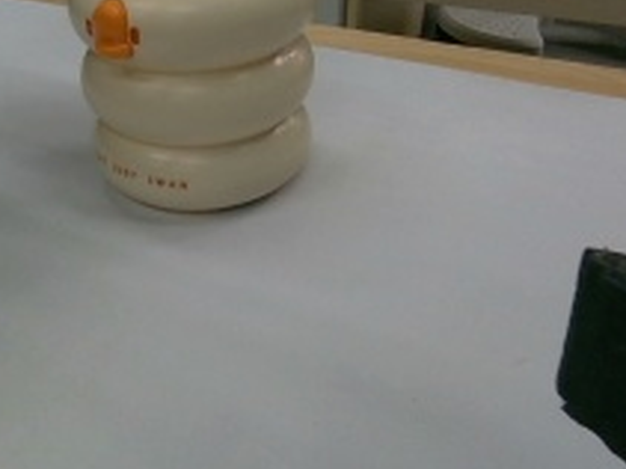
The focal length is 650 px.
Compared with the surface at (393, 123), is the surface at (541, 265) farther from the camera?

No.

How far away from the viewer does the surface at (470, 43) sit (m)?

1.949

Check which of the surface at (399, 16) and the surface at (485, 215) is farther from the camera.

surface at (399, 16)

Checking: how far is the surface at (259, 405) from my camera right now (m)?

0.202

